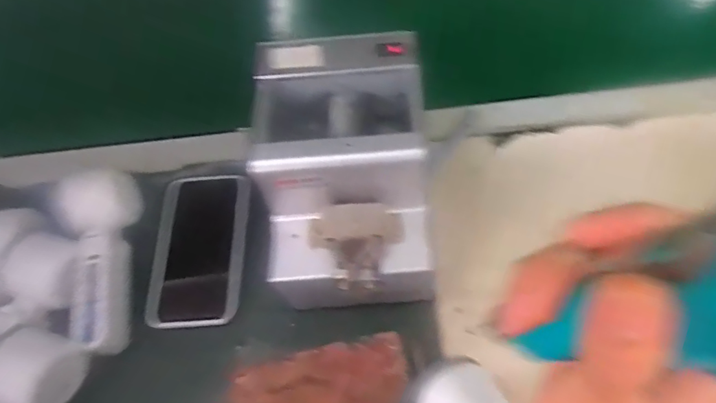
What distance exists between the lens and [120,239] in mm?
493

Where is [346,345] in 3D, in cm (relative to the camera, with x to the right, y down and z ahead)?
(-0.8, 11.3, 40.5)

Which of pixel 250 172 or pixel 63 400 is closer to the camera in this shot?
pixel 250 172

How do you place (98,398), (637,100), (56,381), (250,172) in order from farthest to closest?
(637,100) > (98,398) > (56,381) > (250,172)

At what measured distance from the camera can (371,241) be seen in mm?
385

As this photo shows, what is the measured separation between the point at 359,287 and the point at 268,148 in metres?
0.128

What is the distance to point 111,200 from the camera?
0.495m

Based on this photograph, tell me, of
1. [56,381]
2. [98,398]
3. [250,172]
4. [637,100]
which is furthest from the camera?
[637,100]

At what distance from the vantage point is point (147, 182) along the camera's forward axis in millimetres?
523

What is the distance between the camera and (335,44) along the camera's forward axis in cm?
40.4

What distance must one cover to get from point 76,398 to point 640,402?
0.451 meters

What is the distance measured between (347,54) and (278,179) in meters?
0.113

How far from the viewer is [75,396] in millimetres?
452

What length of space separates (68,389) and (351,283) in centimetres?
24.6

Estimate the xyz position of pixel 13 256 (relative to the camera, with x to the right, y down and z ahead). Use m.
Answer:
(-0.288, 0.046, 0.459)

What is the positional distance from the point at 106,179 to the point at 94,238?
0.056m

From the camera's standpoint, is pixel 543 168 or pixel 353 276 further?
pixel 543 168

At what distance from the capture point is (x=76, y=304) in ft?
1.467

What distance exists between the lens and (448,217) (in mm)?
506

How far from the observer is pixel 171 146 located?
28.37 inches

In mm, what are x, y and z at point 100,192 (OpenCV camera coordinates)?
(-233, -8, 490)

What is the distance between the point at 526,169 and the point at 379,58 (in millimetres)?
205

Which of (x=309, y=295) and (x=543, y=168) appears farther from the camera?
(x=543, y=168)
